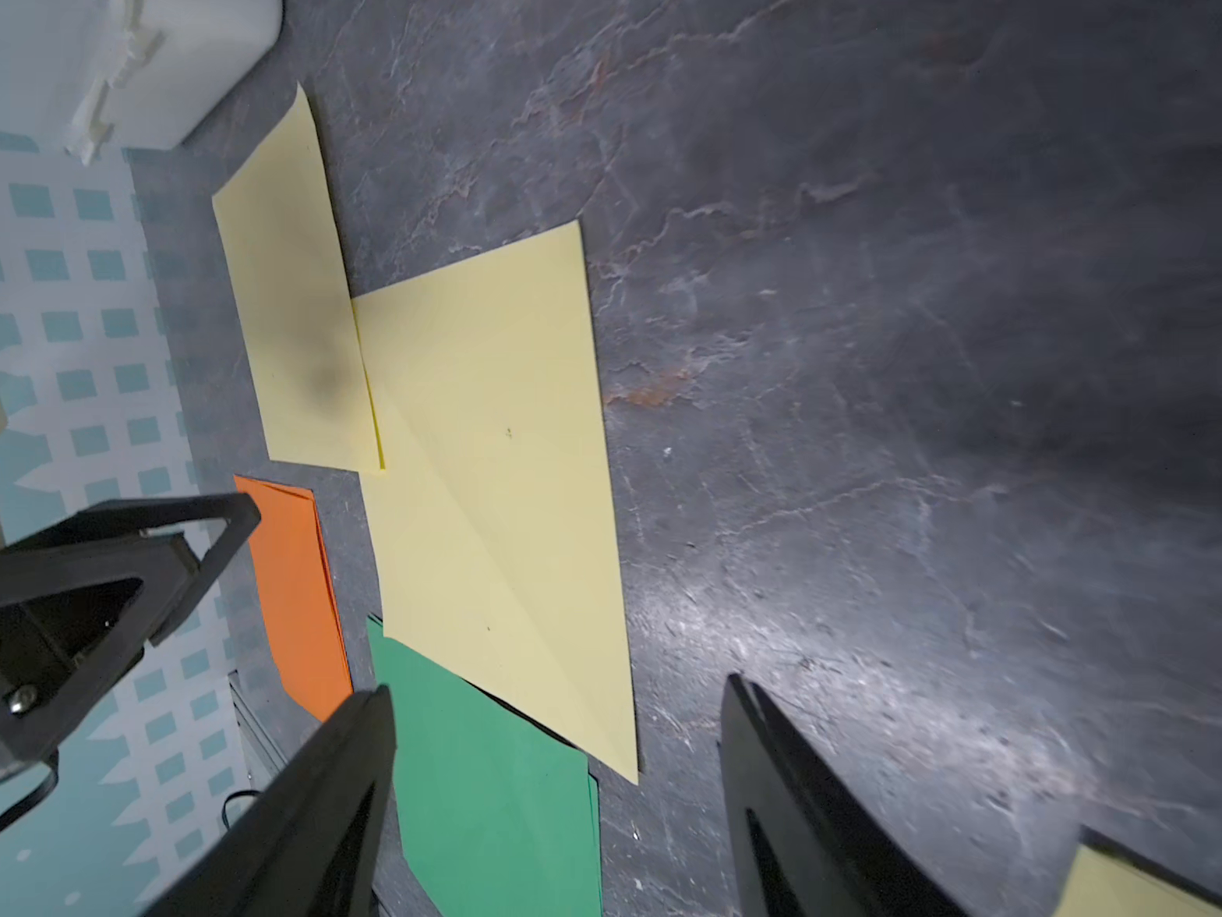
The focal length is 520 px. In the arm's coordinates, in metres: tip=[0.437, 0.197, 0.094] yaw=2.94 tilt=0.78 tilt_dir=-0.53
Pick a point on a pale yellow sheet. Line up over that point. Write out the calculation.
Pale yellow sheet: at (275, 221)
Going straight down, the gripper lands at: (742, 572)
Gap right in the image ≈ -0.307 m
Gap up in the image ≈ 0.115 m
Image right, in the arm's axes = (cos(yaw), sin(yaw)) = (cos(2.94), sin(2.94)) = (-0.980, 0.200)
Image up, in the arm's axes = (-sin(yaw), cos(yaw)) = (-0.200, -0.980)
Move = gap right × image right + gap up × image up = -0.307 × (-0.980, 0.200) + 0.115 × (-0.200, -0.980) = (0.278, -0.174) m
Goal = tip + move = (0.437, 0.197) + (0.278, -0.174) = (0.715, 0.023) m
Distance to move = √(0.278² + (-0.174)²) = 0.328 m
Lined up before moving (within 0.02 m)? 0.328 ≥ 0.02, so no
